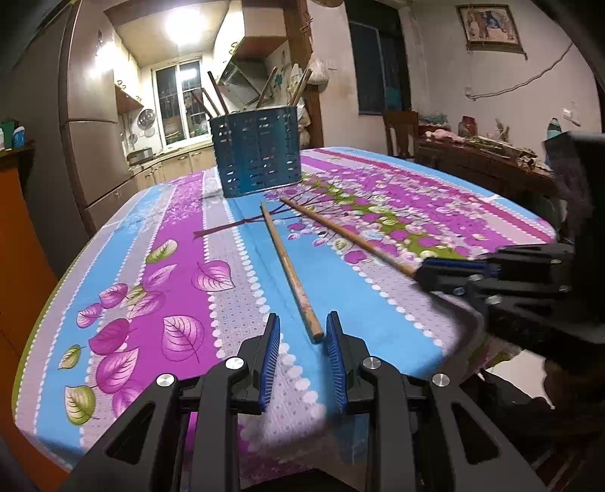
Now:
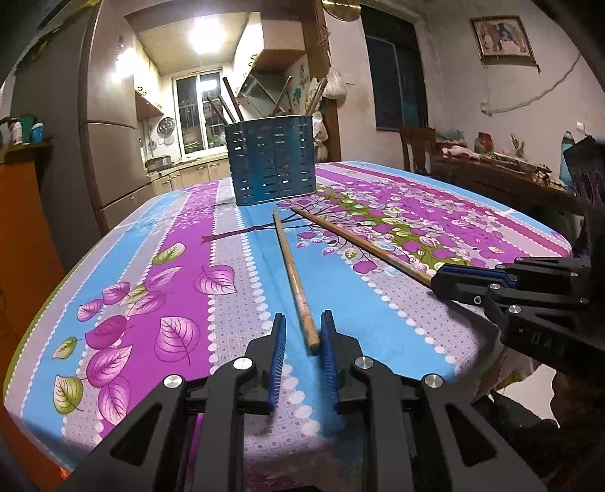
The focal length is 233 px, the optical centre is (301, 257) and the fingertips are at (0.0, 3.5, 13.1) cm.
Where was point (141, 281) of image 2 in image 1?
[137, 281]
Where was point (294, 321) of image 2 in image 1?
[295, 313]
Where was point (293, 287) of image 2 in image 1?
[290, 279]
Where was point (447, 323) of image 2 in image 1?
[433, 310]
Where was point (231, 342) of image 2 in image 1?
[236, 337]
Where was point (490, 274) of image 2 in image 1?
[471, 265]
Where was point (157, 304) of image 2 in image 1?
[158, 304]
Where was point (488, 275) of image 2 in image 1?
[469, 266]
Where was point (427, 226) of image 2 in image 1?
[413, 214]
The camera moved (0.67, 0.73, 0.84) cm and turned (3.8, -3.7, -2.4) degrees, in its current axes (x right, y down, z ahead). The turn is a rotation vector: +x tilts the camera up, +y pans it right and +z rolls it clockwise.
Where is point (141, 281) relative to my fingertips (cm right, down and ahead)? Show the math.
Match in image 1: (137, 281)
Lens distortion: significant, but it mostly cancels in the depth
Corrected for the turn = (137, 281) rotated by (-3.8, 3.7, 2.4) degrees = (156, 289)
Shift in x = 156 - 141 = 15 px
Pixels from centre = 156 - 301 = -145 px
Depth = (focal length * move right - pixels from centre * move ahead) / shift = (233 * 0.67 - (-145) * 0.84) / 15 = (156.11 - (-121.8)) / 15 = 277.91 / 15 = 18.5 cm
Right of the camera ≈ -15.4 cm
Down from the camera ≈ 2.2 cm
From the fingertips = (right, down, depth) - fingertips = (-15.4, 2.2, 18.5) - (0.0, 3.5, 13.1) = (-15.4, -1.3, 5.4) cm
If I closed now, would that point be between the fingertips? no
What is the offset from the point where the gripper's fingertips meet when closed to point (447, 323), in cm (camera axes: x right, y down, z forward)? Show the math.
Match in image 1: (433, 310)
Lens distortion: too large to triangulate
Depth ≈ 11.9 cm
Right of the camera ≈ 9.0 cm
Down from the camera ≈ 4.0 cm
From the fingertips = (right, down, depth) - fingertips = (9.0, 4.0, 11.9) - (0.0, 3.5, 13.1) = (9.0, 0.5, -1.2) cm
If I closed now, would that point be between the fingertips? no
